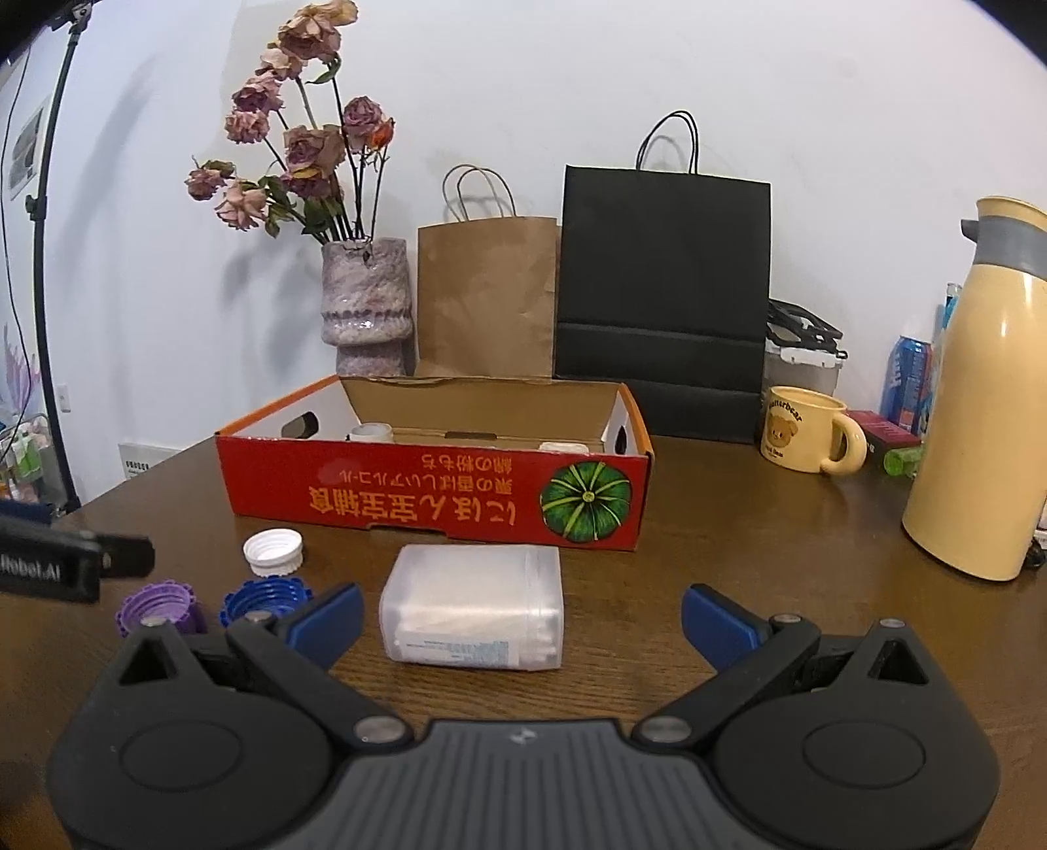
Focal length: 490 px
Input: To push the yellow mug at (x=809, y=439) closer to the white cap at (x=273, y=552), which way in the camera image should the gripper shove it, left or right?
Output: Left.
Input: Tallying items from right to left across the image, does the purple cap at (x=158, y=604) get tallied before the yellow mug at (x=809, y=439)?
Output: No.
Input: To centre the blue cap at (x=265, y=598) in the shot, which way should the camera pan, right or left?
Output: Left.
